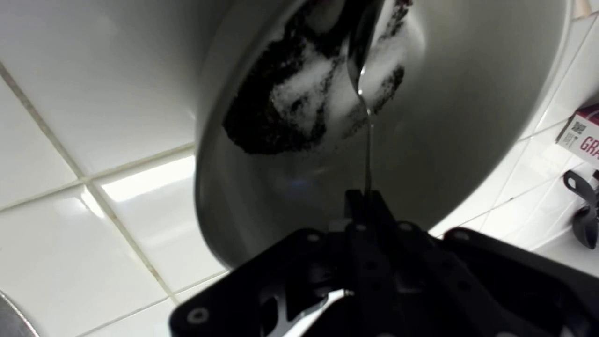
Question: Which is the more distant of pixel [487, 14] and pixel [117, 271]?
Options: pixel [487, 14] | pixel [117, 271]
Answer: pixel [117, 271]

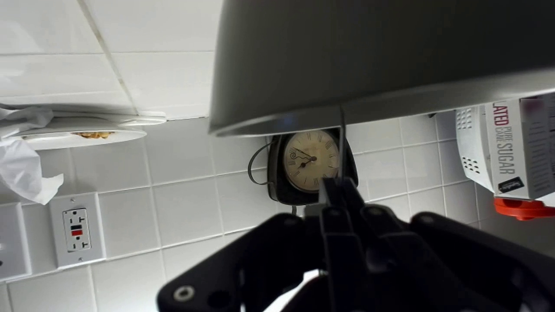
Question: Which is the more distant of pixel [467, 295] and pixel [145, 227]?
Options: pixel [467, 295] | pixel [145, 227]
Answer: pixel [145, 227]

